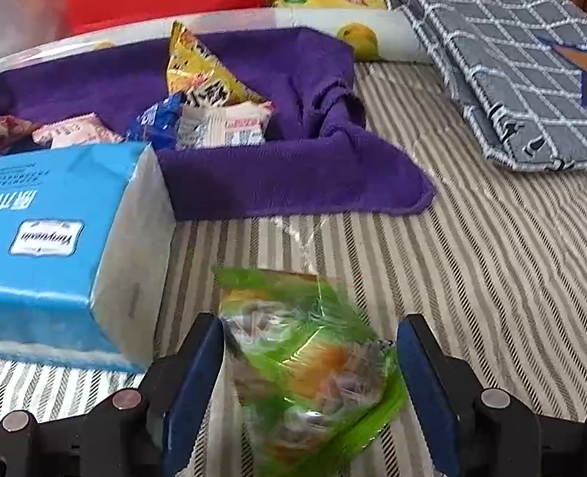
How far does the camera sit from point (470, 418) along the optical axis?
0.231 ft

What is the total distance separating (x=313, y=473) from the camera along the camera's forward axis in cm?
10.7

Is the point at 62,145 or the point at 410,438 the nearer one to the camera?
the point at 410,438

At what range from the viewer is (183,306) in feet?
0.550

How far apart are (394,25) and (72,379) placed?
0.382m

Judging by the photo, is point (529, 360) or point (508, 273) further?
point (508, 273)

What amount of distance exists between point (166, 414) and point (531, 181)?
24.8cm

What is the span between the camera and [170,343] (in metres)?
0.154

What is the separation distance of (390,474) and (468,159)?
0.670ft

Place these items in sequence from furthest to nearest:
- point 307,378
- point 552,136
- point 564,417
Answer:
1. point 552,136
2. point 564,417
3. point 307,378

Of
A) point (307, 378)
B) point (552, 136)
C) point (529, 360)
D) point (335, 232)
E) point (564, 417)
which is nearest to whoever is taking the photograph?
point (307, 378)

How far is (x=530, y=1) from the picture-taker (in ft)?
1.166

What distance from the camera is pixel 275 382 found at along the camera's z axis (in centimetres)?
10.0

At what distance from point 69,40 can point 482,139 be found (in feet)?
1.299

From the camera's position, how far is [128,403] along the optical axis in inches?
2.96

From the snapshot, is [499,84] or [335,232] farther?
[499,84]

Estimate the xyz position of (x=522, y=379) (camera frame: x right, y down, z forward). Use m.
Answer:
(0.093, 0.059, 0.136)

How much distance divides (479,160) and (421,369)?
201 mm

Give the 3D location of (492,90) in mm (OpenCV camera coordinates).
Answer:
(135, -100, 232)

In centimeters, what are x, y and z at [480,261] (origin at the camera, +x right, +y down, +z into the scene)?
(9.2, 1.2, 18.1)

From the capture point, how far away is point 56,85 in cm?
32.3

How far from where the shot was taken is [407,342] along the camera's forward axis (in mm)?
103

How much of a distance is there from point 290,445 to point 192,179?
0.134 m
